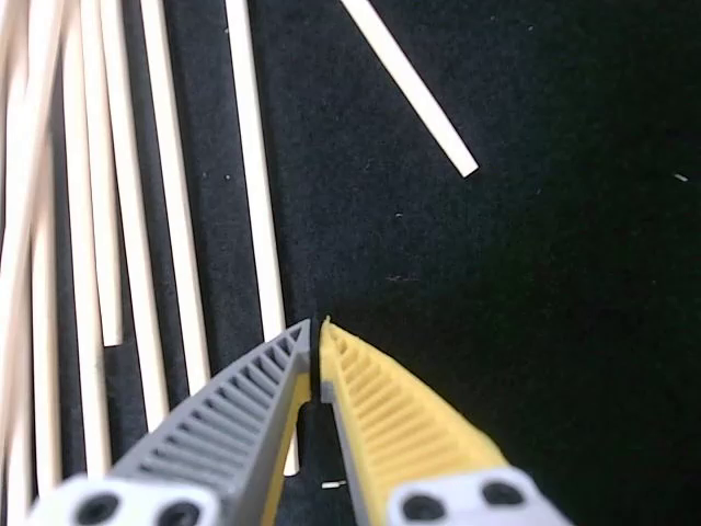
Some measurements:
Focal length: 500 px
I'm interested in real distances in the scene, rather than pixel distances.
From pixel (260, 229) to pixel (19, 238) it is 3 inches.
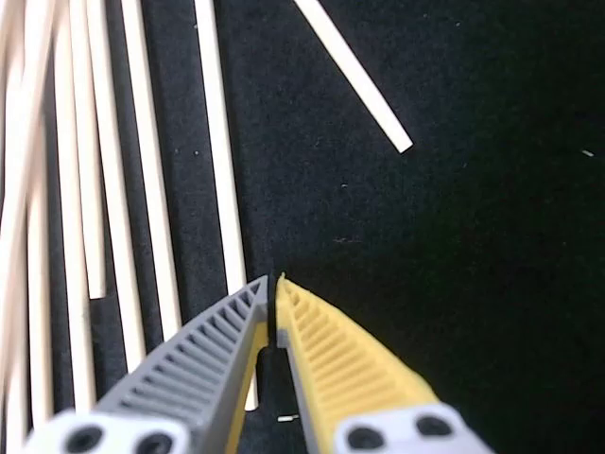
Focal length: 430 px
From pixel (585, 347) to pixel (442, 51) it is 4 inches.
